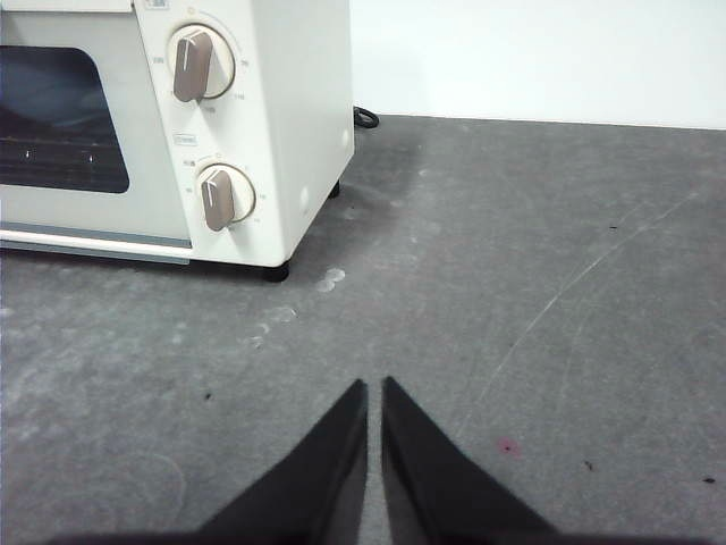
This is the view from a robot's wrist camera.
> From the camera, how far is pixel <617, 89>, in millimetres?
631 millimetres
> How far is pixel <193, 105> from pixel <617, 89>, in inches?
21.5 inches
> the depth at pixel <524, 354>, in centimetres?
30.3 centimetres
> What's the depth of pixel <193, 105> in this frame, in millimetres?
280 millimetres
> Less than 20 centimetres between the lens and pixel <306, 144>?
No
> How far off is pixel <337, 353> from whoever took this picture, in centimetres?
30.5 centimetres
